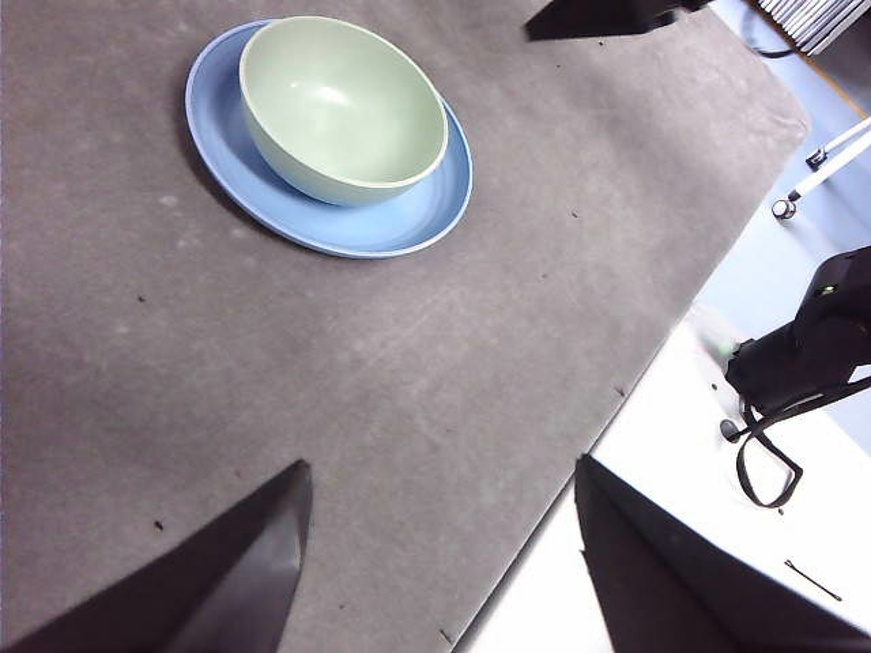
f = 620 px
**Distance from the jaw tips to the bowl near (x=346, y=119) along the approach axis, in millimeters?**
roughly 381 millimeters

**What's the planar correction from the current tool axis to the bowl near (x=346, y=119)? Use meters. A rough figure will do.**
left 0.07 meters and up 0.06 meters

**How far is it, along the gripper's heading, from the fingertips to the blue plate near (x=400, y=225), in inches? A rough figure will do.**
roughly 13 inches

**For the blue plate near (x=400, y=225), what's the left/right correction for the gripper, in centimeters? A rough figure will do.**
left 3 centimeters

